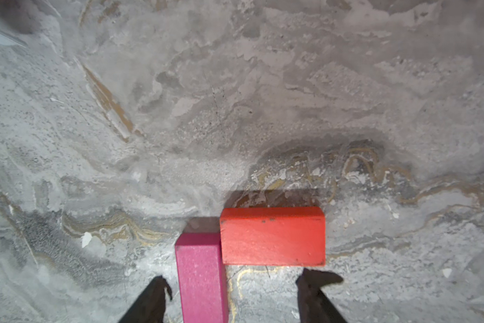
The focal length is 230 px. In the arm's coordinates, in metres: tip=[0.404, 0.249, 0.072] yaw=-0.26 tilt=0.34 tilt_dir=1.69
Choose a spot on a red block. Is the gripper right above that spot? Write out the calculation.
Red block: at (268, 236)
Where the gripper would land: (244, 240)
Offset right in the image: about 0.014 m
Offset up in the image: about 0.004 m
Image right, in the arm's axes = (cos(yaw), sin(yaw)) = (cos(-0.26), sin(-0.26)) = (0.966, -0.257)
Image up, in the arm's axes = (-sin(yaw), cos(yaw)) = (0.257, 0.966)
Move = offset right * image right + offset up * image up = 0.014 * (0.966, -0.257) + 0.004 * (0.257, 0.966) = (0.015, 0.000) m
New position = tip + move = (0.404, 0.249) + (0.015, 0.000) = (0.419, 0.249) m
Length of the move = sqrt(0.015^2 + 0.000^2) = 0.015 m
Lined up (within 0.02 m)? 0.015 < 0.02, so yes
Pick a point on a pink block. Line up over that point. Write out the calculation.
Pink block: at (201, 272)
Where the gripper would land: (244, 240)
Offset right in the image: about -0.026 m
Offset up in the image: about -0.021 m
Image right, in the arm's axes = (cos(yaw), sin(yaw)) = (cos(-0.26), sin(-0.26)) = (0.966, -0.257)
Image up, in the arm's axes = (-sin(yaw), cos(yaw)) = (0.257, 0.966)
Move = offset right * image right + offset up * image up = -0.026 * (0.966, -0.257) + (-0.021) * (0.257, 0.966) = (-0.031, -0.014) m
New position = tip + move = (0.404, 0.249) + (-0.031, -0.014) = (0.373, 0.235) m
Length of the move = sqrt((-0.031)^2 + (-0.014)^2) = 0.034 m
Already lined up (within 0.02 m)? 0.034 >= 0.02, so no
